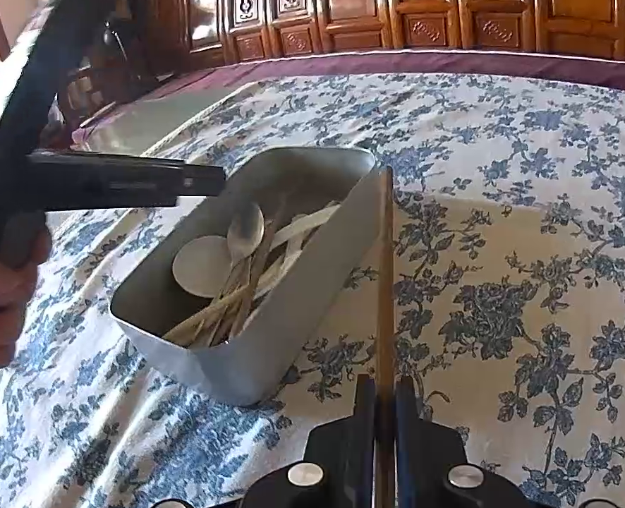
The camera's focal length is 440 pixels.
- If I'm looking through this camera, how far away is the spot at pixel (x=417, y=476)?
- 7.6 cm
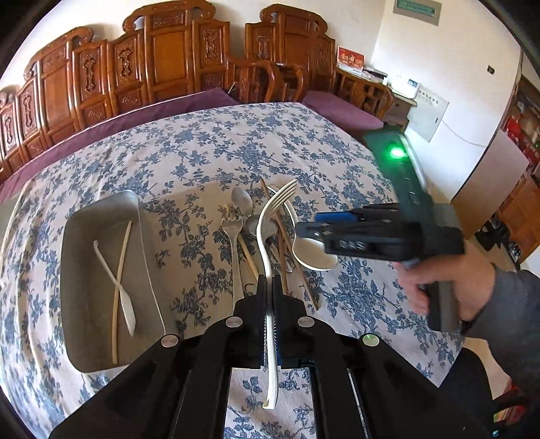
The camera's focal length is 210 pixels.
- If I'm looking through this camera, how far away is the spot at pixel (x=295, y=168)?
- 37.7 cm
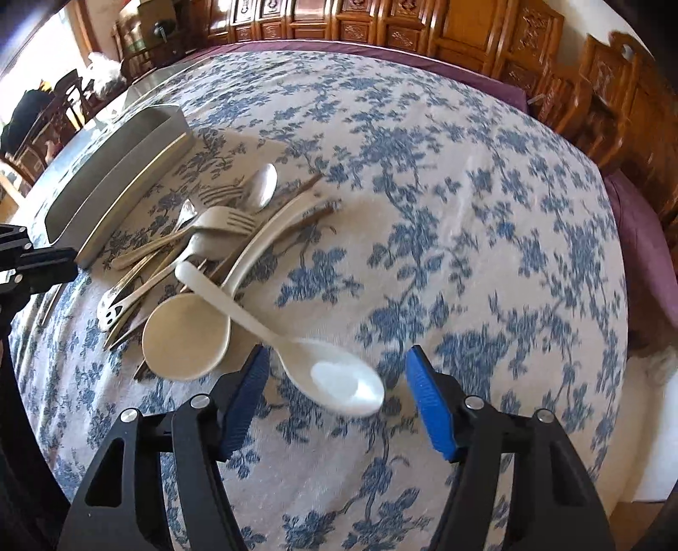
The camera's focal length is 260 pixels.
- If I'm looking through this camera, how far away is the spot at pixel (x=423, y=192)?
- 20.1 cm
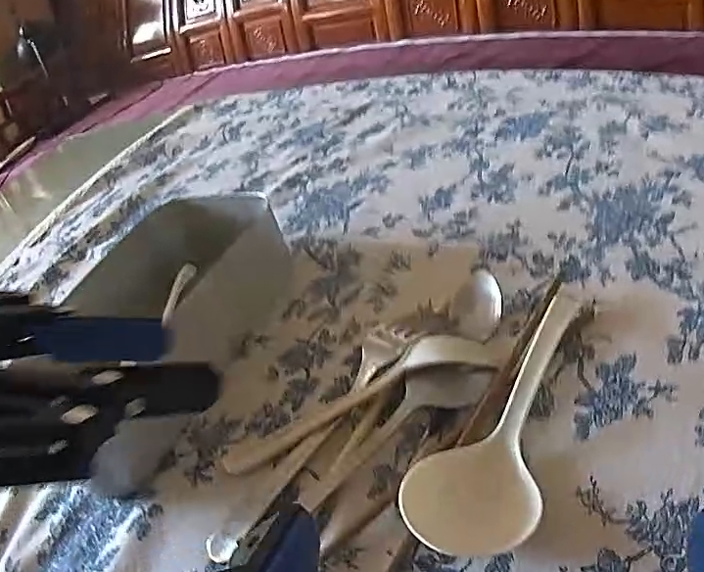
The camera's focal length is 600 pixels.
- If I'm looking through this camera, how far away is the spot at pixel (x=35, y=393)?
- 15.9 cm
